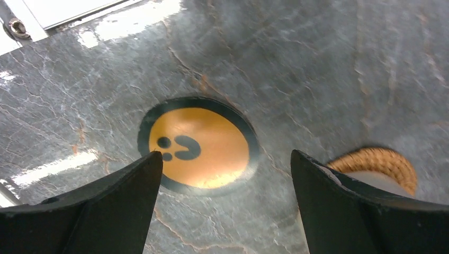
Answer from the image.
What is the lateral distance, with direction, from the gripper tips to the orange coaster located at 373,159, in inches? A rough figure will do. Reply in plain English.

Seen from the wrist camera, the orange coaster located at 373,159 is offset from the fingertips by 4 in to the right.

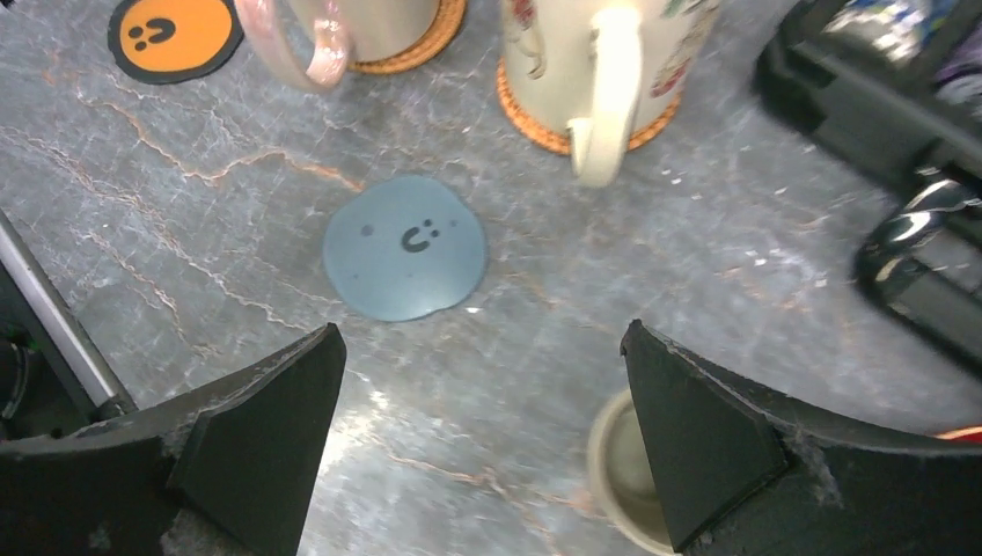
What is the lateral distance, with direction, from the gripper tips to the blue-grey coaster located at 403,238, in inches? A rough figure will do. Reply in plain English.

Seen from the wrist camera, the blue-grey coaster located at 403,238 is offset from the fingertips by 2 in to the left.

